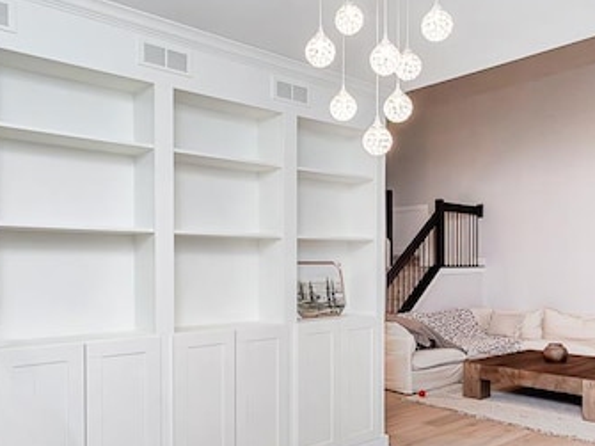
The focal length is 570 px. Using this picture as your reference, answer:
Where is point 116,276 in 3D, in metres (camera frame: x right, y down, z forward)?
(-1.00, 0.30, 3.15)

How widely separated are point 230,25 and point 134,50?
516 millimetres

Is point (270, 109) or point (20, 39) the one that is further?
point (270, 109)

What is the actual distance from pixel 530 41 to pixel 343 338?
6.95 ft

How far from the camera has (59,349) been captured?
260 centimetres

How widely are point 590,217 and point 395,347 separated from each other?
10.9 ft

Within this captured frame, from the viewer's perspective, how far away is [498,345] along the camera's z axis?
6509 mm

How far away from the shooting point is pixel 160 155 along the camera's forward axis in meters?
3.03

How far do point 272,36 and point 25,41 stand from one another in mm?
1246

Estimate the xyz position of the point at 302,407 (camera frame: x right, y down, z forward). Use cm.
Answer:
(4, 117, 348)

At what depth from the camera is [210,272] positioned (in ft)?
11.6

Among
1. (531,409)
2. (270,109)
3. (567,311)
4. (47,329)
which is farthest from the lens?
(567,311)

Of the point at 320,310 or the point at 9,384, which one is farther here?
the point at 320,310

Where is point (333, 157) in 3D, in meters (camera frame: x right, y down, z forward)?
(0.26, -0.46, 4.13)

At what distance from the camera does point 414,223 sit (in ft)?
29.7

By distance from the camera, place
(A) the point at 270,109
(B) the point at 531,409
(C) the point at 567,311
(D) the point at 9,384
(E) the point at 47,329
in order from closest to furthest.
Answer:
(D) the point at 9,384 < (E) the point at 47,329 < (A) the point at 270,109 < (B) the point at 531,409 < (C) the point at 567,311

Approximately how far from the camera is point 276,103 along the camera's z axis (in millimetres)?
3550

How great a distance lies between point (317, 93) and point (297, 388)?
1894 mm

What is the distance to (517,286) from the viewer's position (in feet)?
25.0

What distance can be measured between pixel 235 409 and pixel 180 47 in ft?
6.61

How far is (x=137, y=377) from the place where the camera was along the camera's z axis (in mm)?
2812

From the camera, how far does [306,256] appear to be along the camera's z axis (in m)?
4.01

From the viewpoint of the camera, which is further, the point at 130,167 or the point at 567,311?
the point at 567,311
